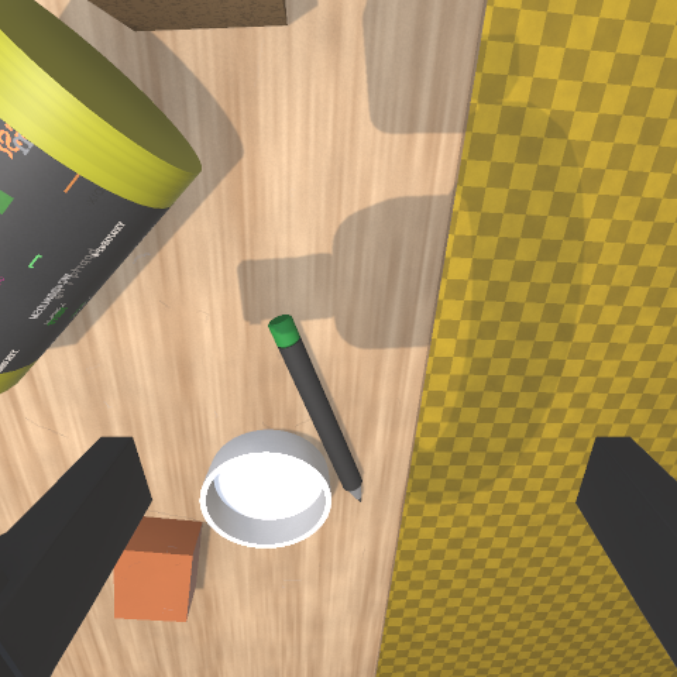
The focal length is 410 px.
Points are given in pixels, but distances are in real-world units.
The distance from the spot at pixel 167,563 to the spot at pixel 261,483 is 7 cm.
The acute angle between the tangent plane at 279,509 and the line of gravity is 90 degrees.
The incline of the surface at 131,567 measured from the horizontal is 0 degrees.
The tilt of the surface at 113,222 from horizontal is 57 degrees.
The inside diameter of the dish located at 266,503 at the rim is 6 cm.
